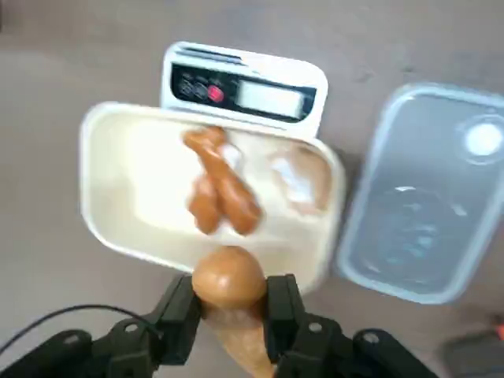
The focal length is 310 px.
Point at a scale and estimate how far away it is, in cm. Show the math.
Pixel: (261, 90)
Edges: (163, 70), (325, 103)
Apparent size = sqrt((325 - 163)^2 + (103 - 70)^2) = 165 px
Physical size ≈ 15.1 cm
Distance = focal length * physical size / apparent size = 310 * 15.1 / 165 = 28.4 cm
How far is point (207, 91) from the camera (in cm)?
27.6
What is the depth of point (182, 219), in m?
0.287
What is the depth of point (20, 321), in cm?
45.6
